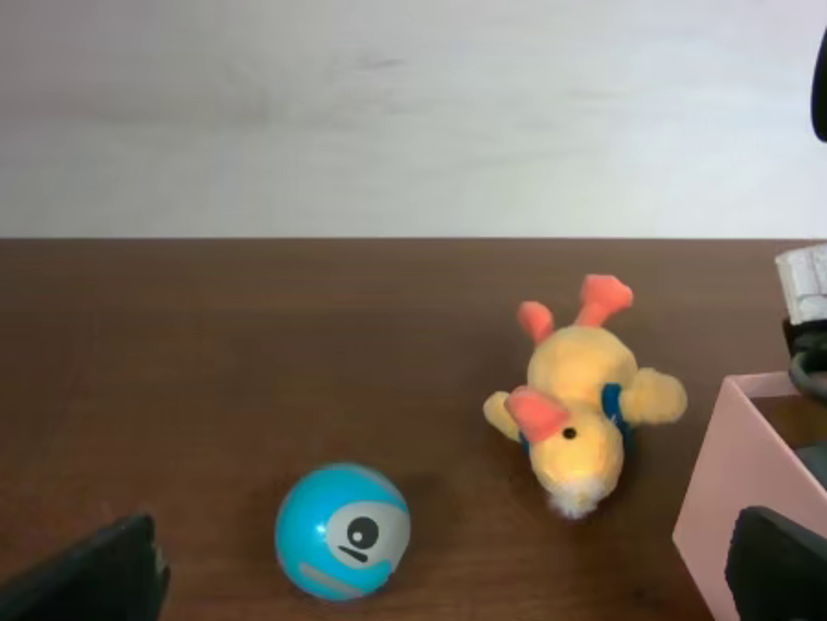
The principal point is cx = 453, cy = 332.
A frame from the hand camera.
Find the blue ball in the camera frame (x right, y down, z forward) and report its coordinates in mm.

(-44, 78, 240)

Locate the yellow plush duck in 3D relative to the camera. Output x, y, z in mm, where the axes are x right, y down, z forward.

(75, 35, 327)

